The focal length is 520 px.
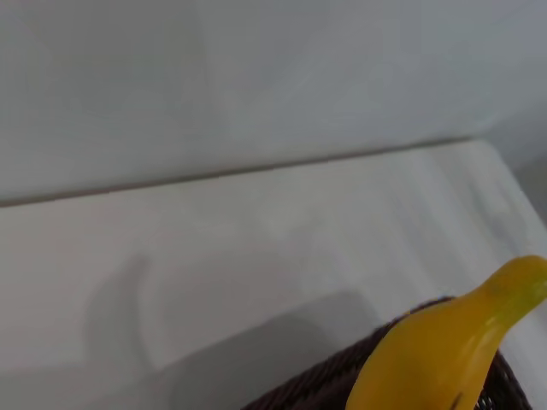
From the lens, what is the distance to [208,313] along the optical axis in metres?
0.382

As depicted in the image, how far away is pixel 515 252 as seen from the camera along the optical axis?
65.0 cm

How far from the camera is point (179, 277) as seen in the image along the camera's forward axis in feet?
1.259

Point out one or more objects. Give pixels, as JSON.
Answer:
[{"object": "banana", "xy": [436, 350]}]

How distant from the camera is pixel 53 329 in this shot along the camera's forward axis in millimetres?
322

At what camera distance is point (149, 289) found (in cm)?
36.7
